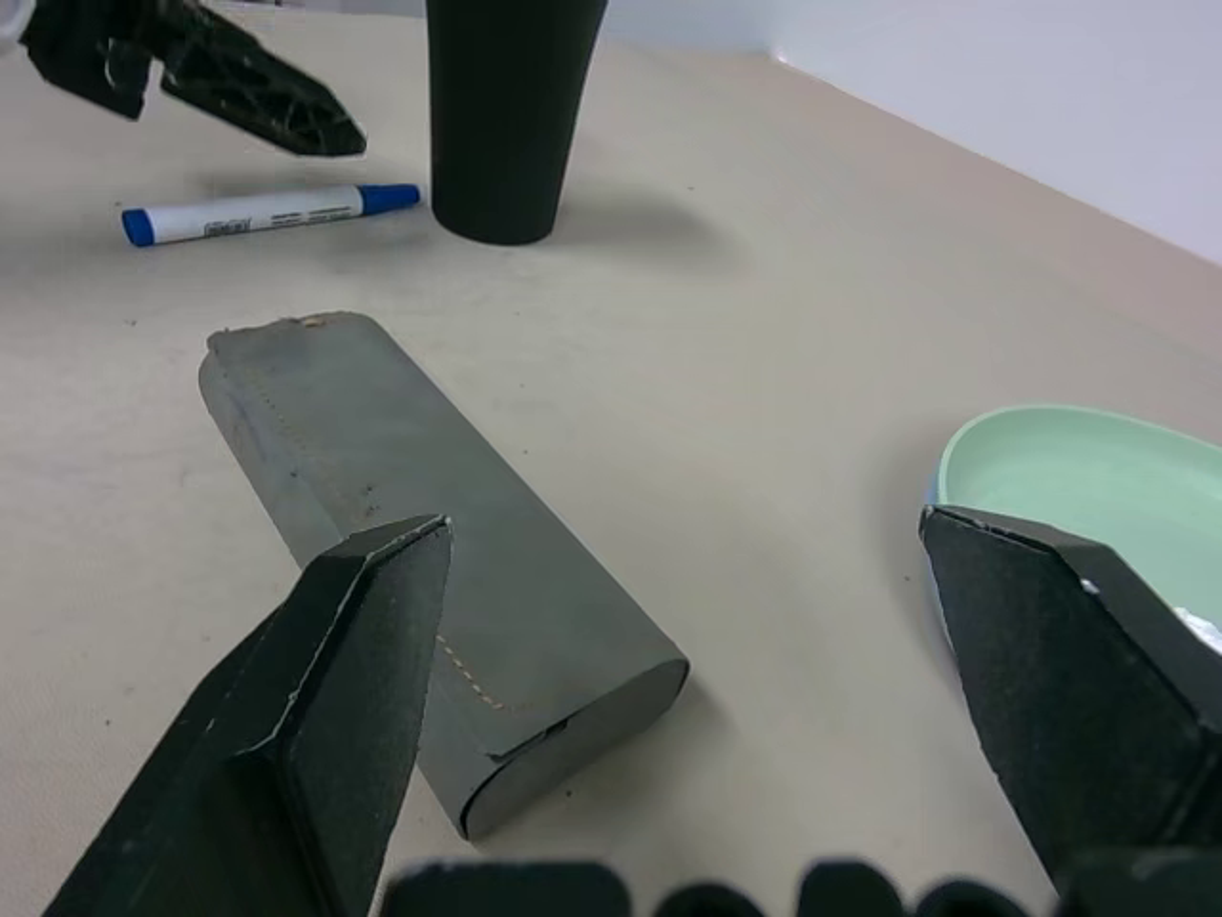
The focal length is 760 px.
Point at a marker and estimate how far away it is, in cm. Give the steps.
Position in the image: (294, 209)
Edges: (125, 229), (419, 196)
Span in the image = sqrt((419 - 125)^2 + (229 - 196)^2) = 296 px
True span: about 12.4 cm
Distance = focal length * true span / span in the image = 760 * 12.4 / 296 = 31.8 cm
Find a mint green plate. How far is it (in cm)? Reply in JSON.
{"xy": [1121, 482], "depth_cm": 27.5}
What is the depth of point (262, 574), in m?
0.194
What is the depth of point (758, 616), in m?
0.208
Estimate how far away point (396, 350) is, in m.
0.221
